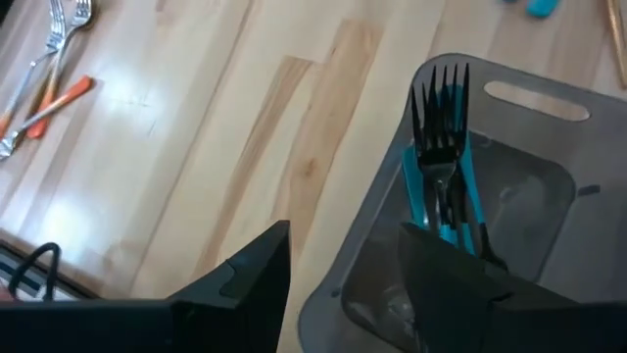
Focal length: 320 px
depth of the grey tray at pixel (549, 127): 240 millimeters
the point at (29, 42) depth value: 395 millimeters
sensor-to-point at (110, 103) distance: 347 millimeters
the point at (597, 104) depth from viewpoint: 167 millimeters
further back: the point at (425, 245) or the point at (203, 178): the point at (203, 178)
